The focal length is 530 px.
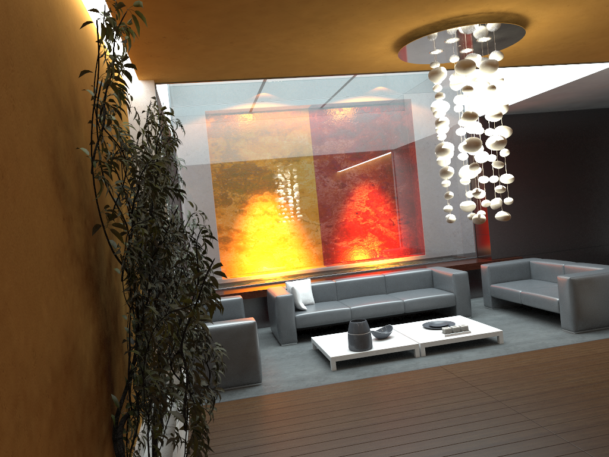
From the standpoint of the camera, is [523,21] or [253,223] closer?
[523,21]

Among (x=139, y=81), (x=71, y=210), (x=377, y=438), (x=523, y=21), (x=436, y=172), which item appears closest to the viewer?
(x=71, y=210)

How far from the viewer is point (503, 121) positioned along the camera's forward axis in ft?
29.1

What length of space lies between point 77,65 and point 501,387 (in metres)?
4.10

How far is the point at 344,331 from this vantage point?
7362 mm

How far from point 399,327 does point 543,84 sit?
3.82m

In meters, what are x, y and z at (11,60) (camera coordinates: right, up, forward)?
(-0.90, 0.52, 1.62)

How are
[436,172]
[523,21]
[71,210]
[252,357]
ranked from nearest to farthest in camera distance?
[71,210]
[523,21]
[252,357]
[436,172]

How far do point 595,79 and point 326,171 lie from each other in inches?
159

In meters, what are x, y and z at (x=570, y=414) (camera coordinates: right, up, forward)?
(1.97, -1.38, 3.91)

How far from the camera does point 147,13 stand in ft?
10.6

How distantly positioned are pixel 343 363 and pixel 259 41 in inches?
139

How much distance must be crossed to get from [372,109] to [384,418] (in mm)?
5900

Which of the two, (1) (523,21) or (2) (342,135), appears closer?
(1) (523,21)

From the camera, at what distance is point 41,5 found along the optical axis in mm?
2052

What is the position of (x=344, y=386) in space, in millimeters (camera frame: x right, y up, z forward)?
(377, -1505, 5028)

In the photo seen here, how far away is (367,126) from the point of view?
8.89 metres

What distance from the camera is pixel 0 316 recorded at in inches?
52.2

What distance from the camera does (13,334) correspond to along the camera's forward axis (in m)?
1.40

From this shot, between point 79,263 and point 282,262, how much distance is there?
253 inches

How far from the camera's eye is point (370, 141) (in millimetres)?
8905

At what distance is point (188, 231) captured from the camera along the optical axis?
8333 millimetres

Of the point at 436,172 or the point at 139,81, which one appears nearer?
the point at 139,81
